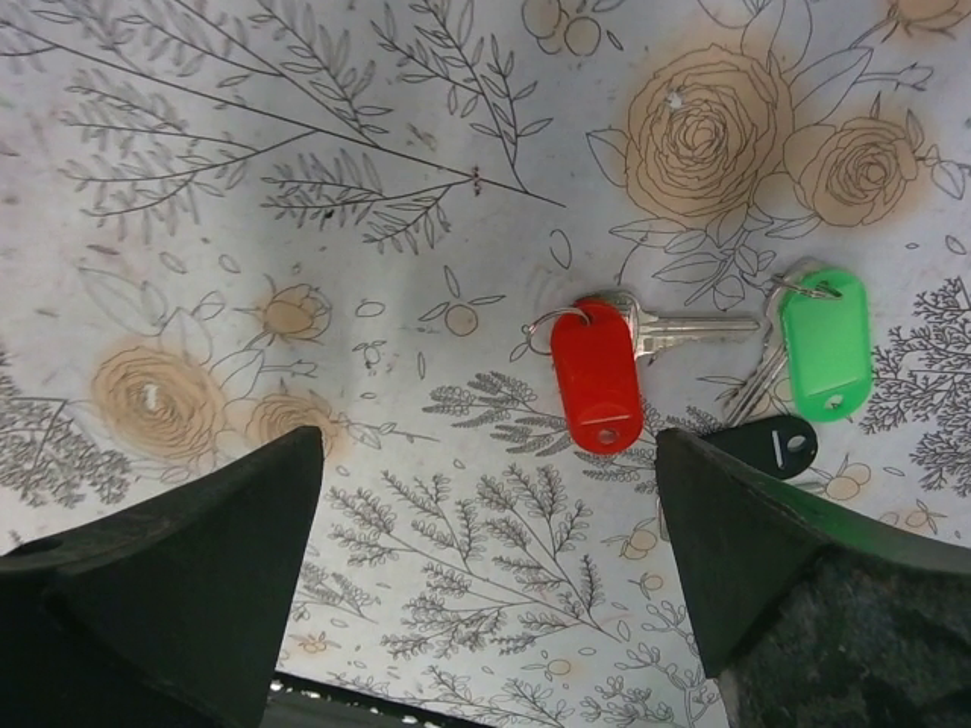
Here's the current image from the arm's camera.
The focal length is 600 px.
Query: When passing the green key @ x=827, y=326 over to the red key @ x=595, y=363, does the object travel leftward in the photo?
Result: Yes.
Query: Trimming one side off the image so that the green key @ x=827, y=326 is cut out, which side goes, the right or left?
Result: Right.
